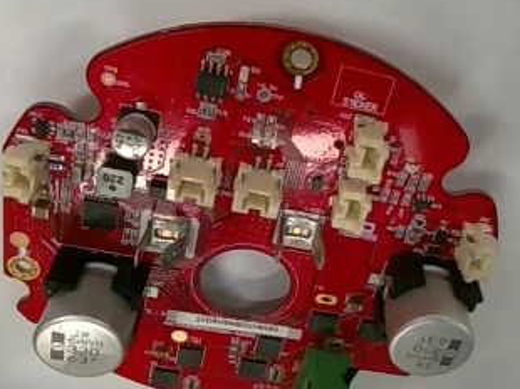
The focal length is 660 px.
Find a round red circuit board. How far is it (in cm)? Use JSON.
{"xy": [250, 99], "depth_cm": 10.9}
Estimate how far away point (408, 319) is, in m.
0.118
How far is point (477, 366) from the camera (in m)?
0.155
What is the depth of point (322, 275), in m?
0.130
